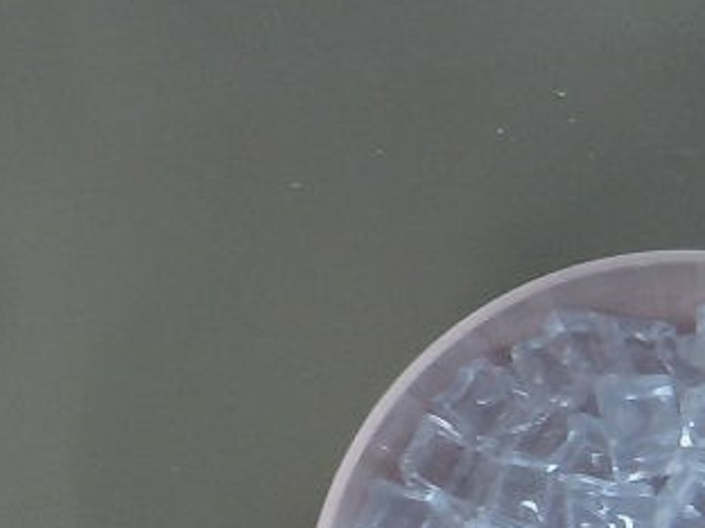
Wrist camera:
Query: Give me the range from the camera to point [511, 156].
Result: 37.9 cm.
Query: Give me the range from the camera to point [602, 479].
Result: 30.1 cm.
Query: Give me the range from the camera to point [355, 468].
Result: 27.4 cm.
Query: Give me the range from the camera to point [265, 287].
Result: 37.1 cm.
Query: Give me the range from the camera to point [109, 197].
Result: 37.7 cm.
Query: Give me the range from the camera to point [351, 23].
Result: 38.7 cm.
